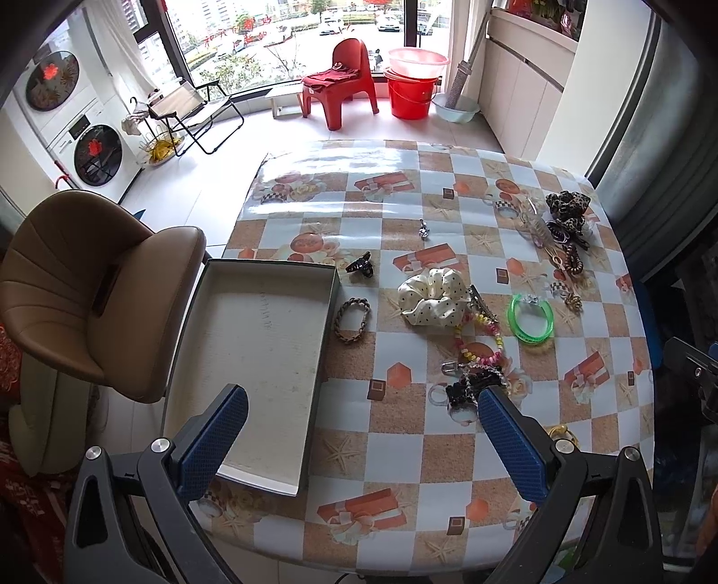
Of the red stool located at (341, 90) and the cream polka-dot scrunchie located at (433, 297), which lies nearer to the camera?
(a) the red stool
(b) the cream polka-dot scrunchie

b

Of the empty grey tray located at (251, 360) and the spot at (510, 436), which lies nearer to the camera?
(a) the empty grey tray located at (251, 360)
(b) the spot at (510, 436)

b

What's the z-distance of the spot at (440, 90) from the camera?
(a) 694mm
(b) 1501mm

b

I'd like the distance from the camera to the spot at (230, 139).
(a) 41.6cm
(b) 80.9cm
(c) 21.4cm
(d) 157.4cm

d

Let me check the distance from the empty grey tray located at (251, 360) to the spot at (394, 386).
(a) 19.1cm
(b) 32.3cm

a

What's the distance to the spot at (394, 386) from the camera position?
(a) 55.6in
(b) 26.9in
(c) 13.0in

c

